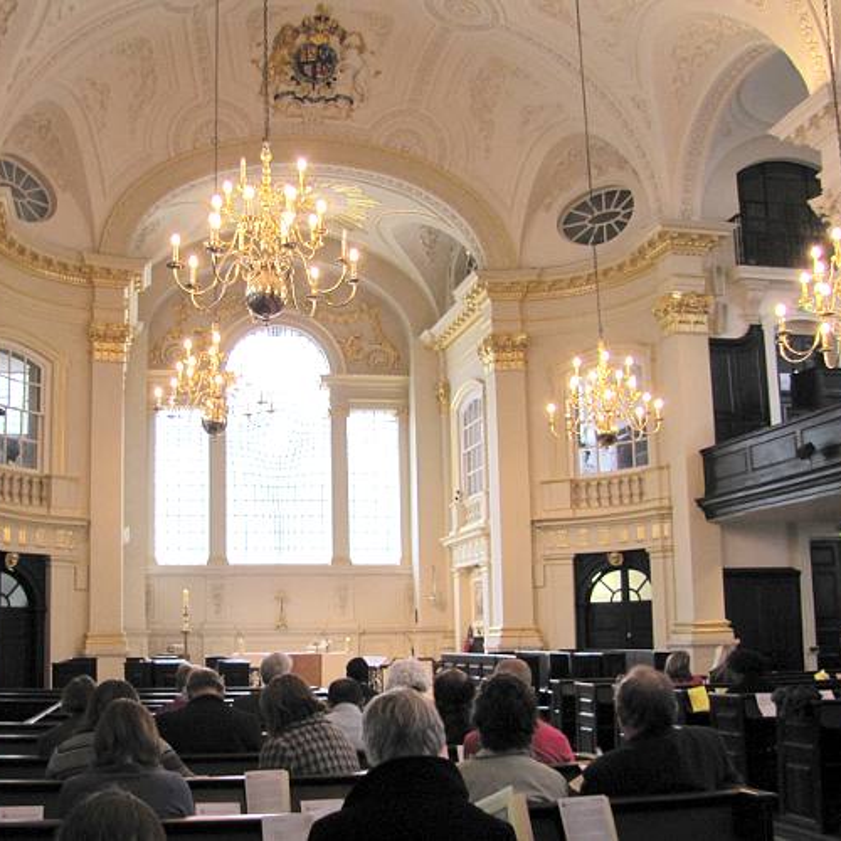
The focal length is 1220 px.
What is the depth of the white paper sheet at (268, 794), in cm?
446.1
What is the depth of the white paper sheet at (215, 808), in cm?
468.4
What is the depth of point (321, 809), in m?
4.535
